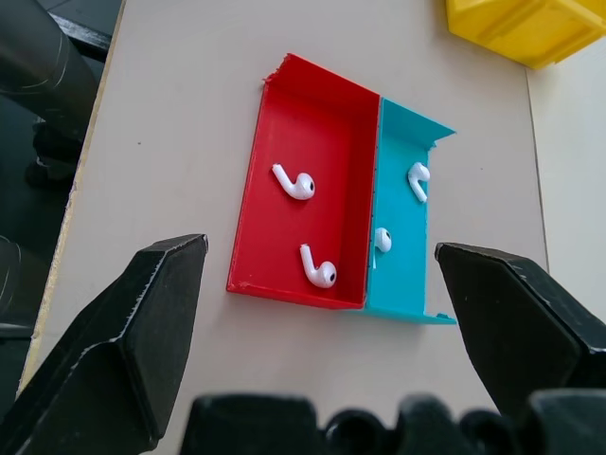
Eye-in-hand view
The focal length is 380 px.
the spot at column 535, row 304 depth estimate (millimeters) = 66
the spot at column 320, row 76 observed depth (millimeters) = 245
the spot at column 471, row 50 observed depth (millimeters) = 371
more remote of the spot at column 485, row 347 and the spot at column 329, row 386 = spot at column 329, row 386
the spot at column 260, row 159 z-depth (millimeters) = 241
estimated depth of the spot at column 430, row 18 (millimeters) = 354
